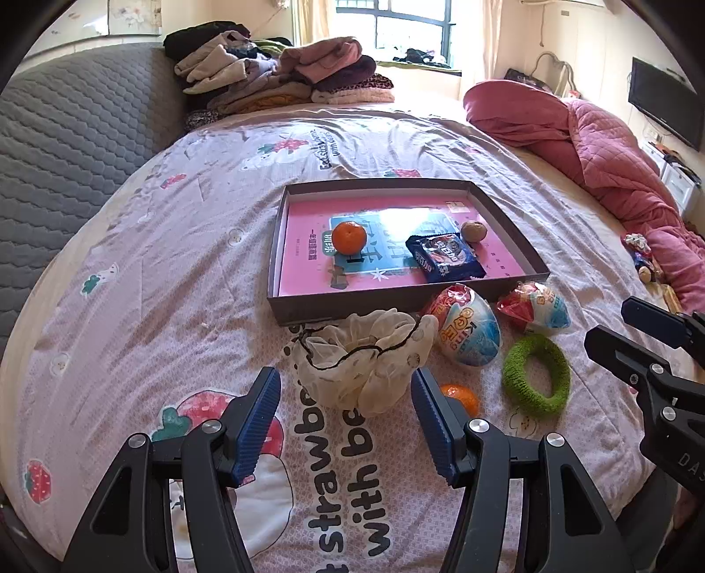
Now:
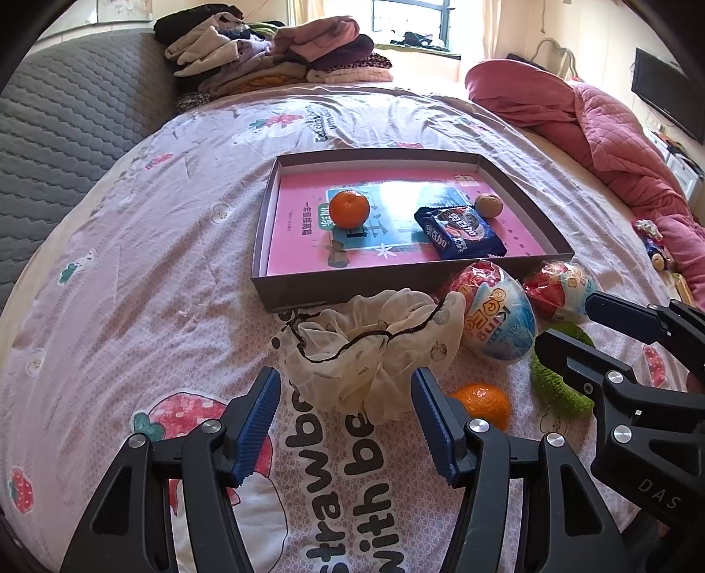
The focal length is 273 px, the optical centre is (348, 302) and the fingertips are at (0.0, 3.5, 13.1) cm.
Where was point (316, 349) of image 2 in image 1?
[321, 359]
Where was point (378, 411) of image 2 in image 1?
[369, 406]
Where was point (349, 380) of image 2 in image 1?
[347, 383]
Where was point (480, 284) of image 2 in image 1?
[452, 304]
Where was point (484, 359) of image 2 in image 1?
[458, 365]
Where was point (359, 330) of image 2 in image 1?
[355, 343]
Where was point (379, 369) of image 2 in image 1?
[371, 375]
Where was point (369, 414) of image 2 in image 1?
[361, 408]
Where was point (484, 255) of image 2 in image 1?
[464, 277]
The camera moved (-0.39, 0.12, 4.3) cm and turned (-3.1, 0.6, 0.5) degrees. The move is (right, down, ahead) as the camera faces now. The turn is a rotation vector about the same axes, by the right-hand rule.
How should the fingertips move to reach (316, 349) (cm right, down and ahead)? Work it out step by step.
In image 1: (321, 359)
Lens distortion: too large to triangulate
Depth ~ 14.4 cm
Right of the camera = (x - centre x) * depth / focal length = (316 - 348) * 14.4 / 273 = -1.7 cm
Down from the camera = (y - centre y) * depth / focal length = (349 - 302) * 14.4 / 273 = 2.5 cm
Offset = (right, down, depth) - fingertips = (-1.7, 2.5, 14.4) - (0.0, 3.5, 13.1) = (-1.7, -1.0, 1.3) cm
If I closed now, would that point be between the fingertips? no
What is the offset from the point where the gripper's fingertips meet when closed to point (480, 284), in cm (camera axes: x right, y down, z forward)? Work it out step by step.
In image 1: (452, 304)
Lens distortion: too large to triangulate
Depth ~ 15.1 cm
Right of the camera ~ 8.0 cm
Down from the camera ~ -1.1 cm
Offset = (right, down, depth) - fingertips = (8.0, -1.1, 15.1) - (0.0, 3.5, 13.1) = (8.0, -4.6, 2.0) cm
If I closed now, would that point be between the fingertips? no
